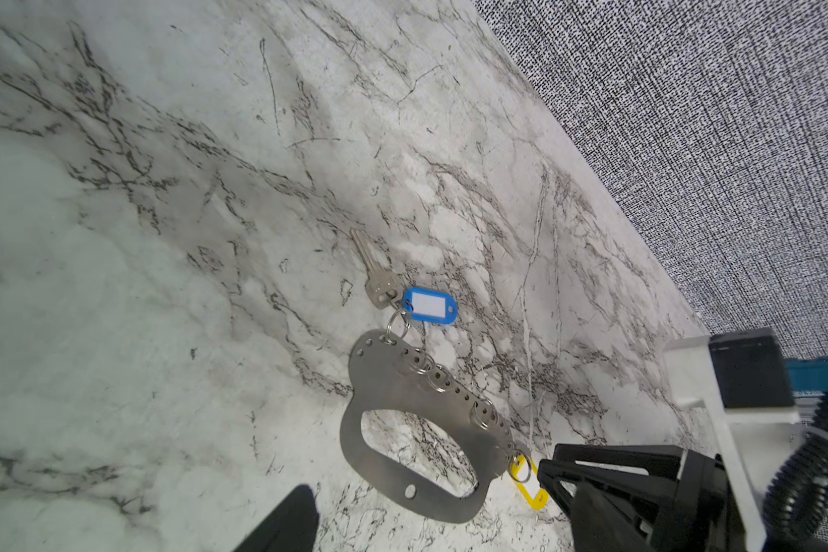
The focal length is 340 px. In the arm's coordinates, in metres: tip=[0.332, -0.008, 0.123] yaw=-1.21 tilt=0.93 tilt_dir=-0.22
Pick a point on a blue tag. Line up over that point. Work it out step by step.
Blue tag: at (432, 307)
Spot straight below the gripper: (309, 460)
Offset right in the picture ≈ 0.079 m
Offset up in the picture ≈ 0.094 m
Picture right, in the arm's axes = (cos(yaw), sin(yaw)) = (cos(-1.21), sin(-1.21)) = (0.353, -0.936)
Picture up, in the arm's axes = (-sin(yaw), cos(yaw)) = (0.936, 0.353)
Move = offset right * picture right + offset up * picture up = 0.079 * (0.353, -0.936) + 0.094 * (0.936, 0.353) = (0.116, -0.041) m
Target = tip + move = (0.332, -0.008) + (0.116, -0.041) = (0.448, -0.049) m
Length of the move = sqrt(0.116^2 + (-0.041)^2) = 0.123 m
Already lined up (within 0.02 m)? 0.123 >= 0.02, so no
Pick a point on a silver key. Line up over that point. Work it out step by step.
Silver key: at (384, 286)
Spot straight below the gripper: (309, 460)
Offset right in the picture ≈ 0.041 m
Offset up in the picture ≈ 0.102 m
Picture right, in the arm's axes = (cos(yaw), sin(yaw)) = (cos(-1.21), sin(-1.21)) = (0.353, -0.936)
Picture up, in the arm's axes = (-sin(yaw), cos(yaw)) = (0.936, 0.353)
Move = offset right * picture right + offset up * picture up = 0.041 * (0.353, -0.936) + 0.102 * (0.936, 0.353) = (0.110, -0.002) m
Target = tip + move = (0.332, -0.008) + (0.110, -0.002) = (0.442, -0.010) m
Length of the move = sqrt(0.110^2 + (-0.002)^2) = 0.110 m
Already lined up (within 0.02 m)? 0.110 >= 0.02, so no
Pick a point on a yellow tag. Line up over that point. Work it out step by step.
Yellow tag: at (535, 500)
Spot straight below the gripper: (309, 460)
Offset right in the picture ≈ 0.184 m
Offset up in the picture ≈ -0.042 m
Picture right, in the arm's axes = (cos(yaw), sin(yaw)) = (cos(-1.21), sin(-1.21)) = (0.353, -0.936)
Picture up, in the arm's axes = (-sin(yaw), cos(yaw)) = (0.936, 0.353)
Move = offset right * picture right + offset up * picture up = 0.184 * (0.353, -0.936) + (-0.042) * (0.936, 0.353) = (0.026, -0.187) m
Target = tip + move = (0.332, -0.008) + (0.026, -0.187) = (0.358, -0.195) m
Length of the move = sqrt(0.026^2 + (-0.187)^2) = 0.189 m
Already lined up (within 0.02 m)? 0.189 >= 0.02, so no
